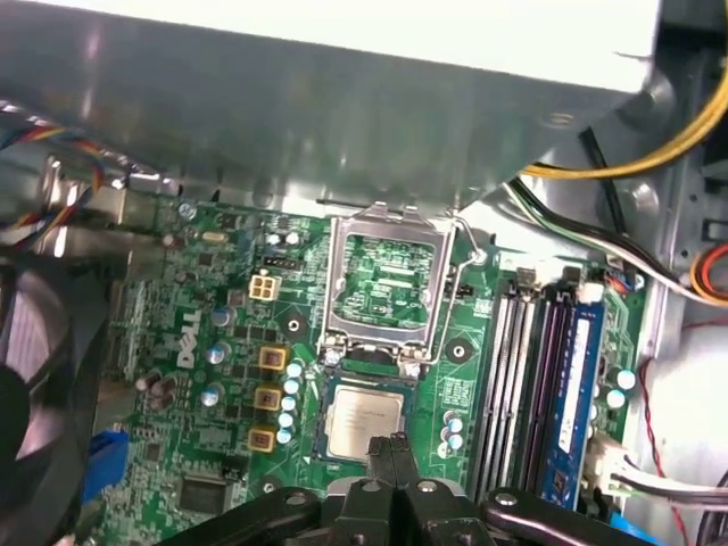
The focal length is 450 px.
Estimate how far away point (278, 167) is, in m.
0.150
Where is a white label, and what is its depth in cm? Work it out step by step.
Position in the image: (582, 324)
Edges: (563, 451), (584, 318)
Size in pixels = √((584 - 563)² + (451 - 318)²) = 135 px
True size ≈ 5.5 cm
Depth = focal length × true size / size in pixels = 450 × 5.5 / 135 = 18.3 cm
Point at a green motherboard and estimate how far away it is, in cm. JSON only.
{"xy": [246, 414], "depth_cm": 20.4}
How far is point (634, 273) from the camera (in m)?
0.194
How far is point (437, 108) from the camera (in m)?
0.079
